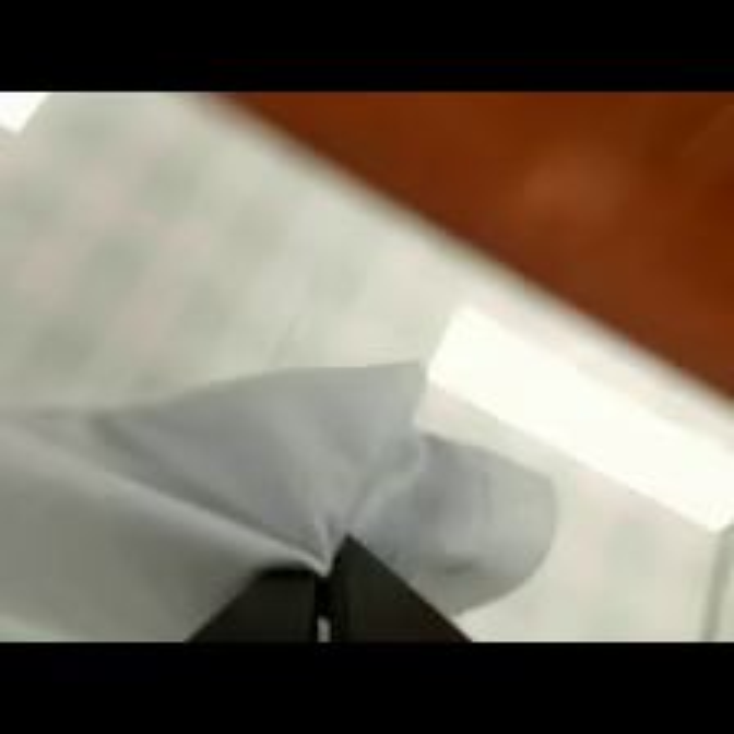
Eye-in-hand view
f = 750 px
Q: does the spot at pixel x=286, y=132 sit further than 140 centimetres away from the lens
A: no
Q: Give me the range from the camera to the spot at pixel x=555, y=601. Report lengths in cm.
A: roughly 58.0 centimetres
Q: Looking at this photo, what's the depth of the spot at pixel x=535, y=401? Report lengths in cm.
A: roughly 64.6 centimetres
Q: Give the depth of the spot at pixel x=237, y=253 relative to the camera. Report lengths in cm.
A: roughly 61.4 centimetres
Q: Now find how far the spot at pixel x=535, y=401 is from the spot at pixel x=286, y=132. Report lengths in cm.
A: roughly 32.3 centimetres
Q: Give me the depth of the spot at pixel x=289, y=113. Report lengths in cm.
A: roughly 65.3 centimetres
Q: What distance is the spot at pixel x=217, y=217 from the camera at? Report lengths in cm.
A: roughly 62.1 centimetres
